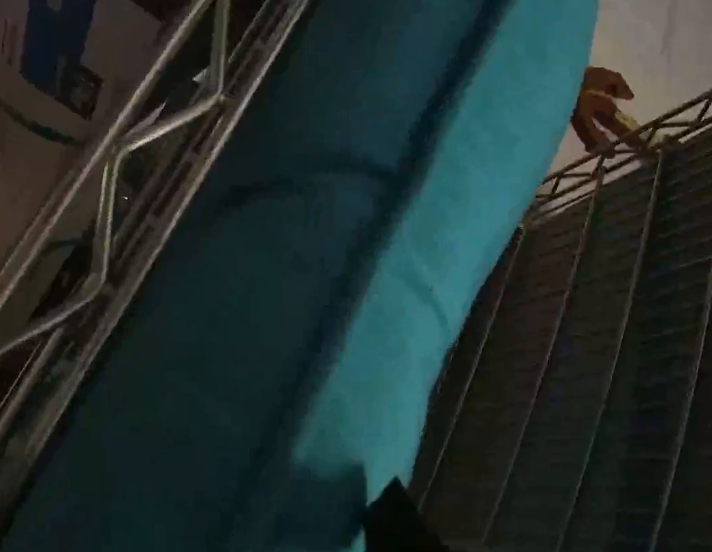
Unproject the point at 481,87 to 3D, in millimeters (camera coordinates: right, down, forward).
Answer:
(32, -47, 178)

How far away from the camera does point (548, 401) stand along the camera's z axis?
0.584 m

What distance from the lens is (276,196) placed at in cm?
15.6

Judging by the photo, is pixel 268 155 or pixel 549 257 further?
pixel 549 257

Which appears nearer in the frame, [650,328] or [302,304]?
[302,304]

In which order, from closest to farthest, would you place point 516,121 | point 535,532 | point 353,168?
point 353,168 → point 516,121 → point 535,532

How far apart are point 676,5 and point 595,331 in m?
1.092

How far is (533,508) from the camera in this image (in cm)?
52.0

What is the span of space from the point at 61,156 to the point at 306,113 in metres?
0.563

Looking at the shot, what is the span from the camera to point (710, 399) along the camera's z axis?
1.495 feet

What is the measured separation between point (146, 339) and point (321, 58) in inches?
3.44

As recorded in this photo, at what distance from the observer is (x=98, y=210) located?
0.476 ft

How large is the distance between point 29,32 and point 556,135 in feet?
1.050

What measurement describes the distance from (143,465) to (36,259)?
5.3cm

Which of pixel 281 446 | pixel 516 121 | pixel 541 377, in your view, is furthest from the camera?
pixel 541 377

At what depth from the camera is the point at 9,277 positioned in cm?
12.9

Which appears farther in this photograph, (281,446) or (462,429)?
(462,429)

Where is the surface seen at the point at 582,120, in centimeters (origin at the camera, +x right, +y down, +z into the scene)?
(33.2, -22.7, 105.6)

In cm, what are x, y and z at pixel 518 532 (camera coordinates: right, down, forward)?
(12.8, 19.0, 51.6)

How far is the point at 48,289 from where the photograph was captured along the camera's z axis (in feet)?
0.467

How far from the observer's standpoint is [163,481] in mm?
117

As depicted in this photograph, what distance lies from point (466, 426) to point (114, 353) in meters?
0.557

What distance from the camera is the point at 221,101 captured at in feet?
0.555
